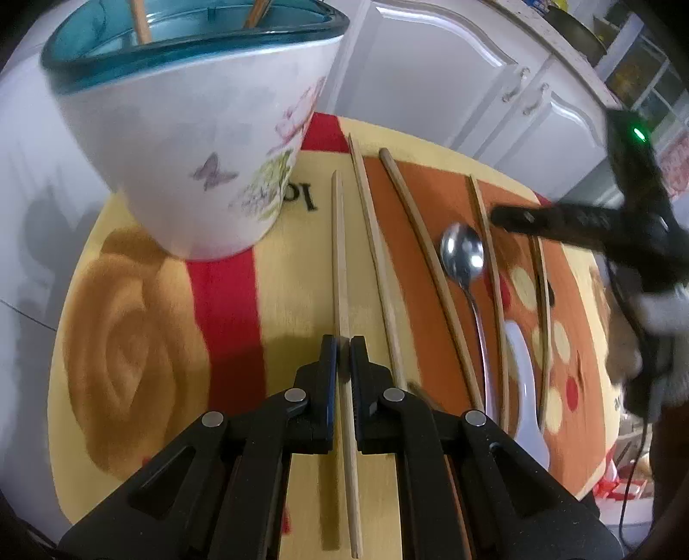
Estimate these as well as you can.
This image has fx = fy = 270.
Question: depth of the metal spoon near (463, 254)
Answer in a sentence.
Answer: The camera is separated from the metal spoon near (463, 254) by 16.0 centimetres.

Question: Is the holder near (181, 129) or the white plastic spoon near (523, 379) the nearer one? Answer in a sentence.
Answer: In the comparison between the holder near (181, 129) and the white plastic spoon near (523, 379), the closer to the camera is the holder.

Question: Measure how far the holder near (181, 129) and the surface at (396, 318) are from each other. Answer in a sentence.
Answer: The surface at (396, 318) lies at a distance from the holder near (181, 129) of about 13.4 centimetres.

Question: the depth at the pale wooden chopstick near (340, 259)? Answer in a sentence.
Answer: From the lens, the pale wooden chopstick near (340, 259) is about 15.2 centimetres away.

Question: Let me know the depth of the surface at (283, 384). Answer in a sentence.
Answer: The depth of the surface at (283, 384) is 11.8 centimetres.

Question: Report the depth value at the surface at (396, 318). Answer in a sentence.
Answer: The surface at (396, 318) is at a depth of 14.7 centimetres.

